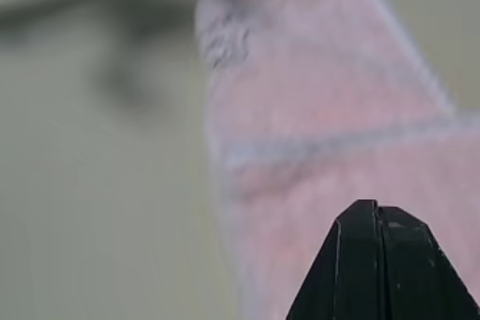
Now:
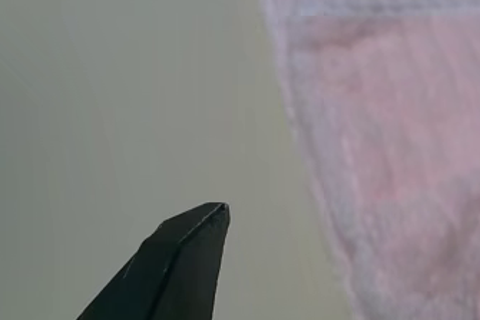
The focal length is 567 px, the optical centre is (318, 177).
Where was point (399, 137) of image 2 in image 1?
hidden
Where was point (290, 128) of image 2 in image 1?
[229, 285]
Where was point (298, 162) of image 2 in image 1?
out of view
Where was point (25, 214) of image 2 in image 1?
out of view
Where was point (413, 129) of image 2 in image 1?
hidden
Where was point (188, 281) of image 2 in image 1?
on the gripper
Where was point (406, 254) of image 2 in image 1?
out of view
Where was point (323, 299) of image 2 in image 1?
out of view
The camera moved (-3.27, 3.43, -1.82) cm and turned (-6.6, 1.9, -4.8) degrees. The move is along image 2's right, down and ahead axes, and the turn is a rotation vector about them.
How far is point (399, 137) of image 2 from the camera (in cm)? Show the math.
In image 1: hidden, so can't triangulate
Estimated depth ≈ 21.2 cm
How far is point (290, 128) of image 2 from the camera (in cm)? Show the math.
In image 1: (229, 285)
Lens distortion: small
Without the rotation = (229, 285) rotated by (6.6, -1.9, 4.8) degrees = (205, 210)
Parallax in x = 205 - 290 = -85 px
Pixels from centre = 205 - 318 = -113 px
Depth = (focal length * move right - pixels from centre * move ahead) / parallax = (567 * (-3.27) - (-113) * (-1.82)) / (-85) = (-1854.09 - 205.66) / (-85) = -2059.75 / (-85) = 24.2 cm
